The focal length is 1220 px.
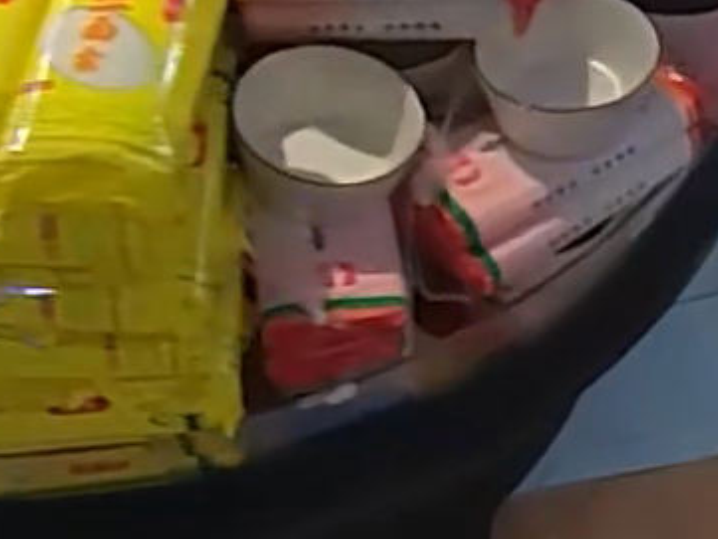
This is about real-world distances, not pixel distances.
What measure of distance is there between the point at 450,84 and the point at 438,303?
0.210 metres

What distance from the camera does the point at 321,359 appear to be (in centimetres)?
98.4

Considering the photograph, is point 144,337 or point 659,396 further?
point 659,396

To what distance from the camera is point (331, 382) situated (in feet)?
3.306

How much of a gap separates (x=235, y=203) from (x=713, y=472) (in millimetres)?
1062

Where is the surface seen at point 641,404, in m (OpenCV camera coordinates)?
(0.450, 0.215, 1.906)

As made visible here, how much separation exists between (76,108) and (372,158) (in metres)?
0.340

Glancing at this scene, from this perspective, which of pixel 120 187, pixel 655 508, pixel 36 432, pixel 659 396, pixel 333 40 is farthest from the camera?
pixel 659 396

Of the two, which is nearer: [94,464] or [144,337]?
[144,337]

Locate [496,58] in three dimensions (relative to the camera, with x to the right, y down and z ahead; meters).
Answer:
(0.116, -0.176, 1.038)

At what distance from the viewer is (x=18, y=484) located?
103.7 cm

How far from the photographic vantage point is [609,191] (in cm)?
107.0

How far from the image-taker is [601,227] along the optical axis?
1096mm

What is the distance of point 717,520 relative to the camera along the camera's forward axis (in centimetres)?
169.7

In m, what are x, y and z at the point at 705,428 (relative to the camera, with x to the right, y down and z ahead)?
(0.558, 0.256, 1.919)

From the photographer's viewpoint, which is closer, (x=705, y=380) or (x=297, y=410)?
(x=297, y=410)

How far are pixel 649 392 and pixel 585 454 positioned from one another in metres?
0.154

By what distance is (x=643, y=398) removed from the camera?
1909 mm

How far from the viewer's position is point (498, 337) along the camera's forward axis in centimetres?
109.3

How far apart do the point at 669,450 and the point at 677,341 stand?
19.6 centimetres

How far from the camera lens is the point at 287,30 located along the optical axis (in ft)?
3.459

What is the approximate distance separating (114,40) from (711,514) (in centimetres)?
123.6

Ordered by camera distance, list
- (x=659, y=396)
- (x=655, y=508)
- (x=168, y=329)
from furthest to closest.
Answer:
(x=659, y=396) → (x=655, y=508) → (x=168, y=329)
